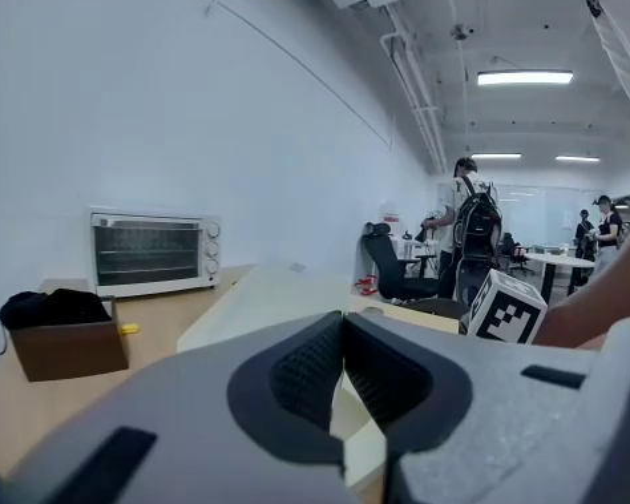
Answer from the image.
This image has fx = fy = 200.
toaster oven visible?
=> Yep.
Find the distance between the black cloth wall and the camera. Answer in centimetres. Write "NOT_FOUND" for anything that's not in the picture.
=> NOT_FOUND
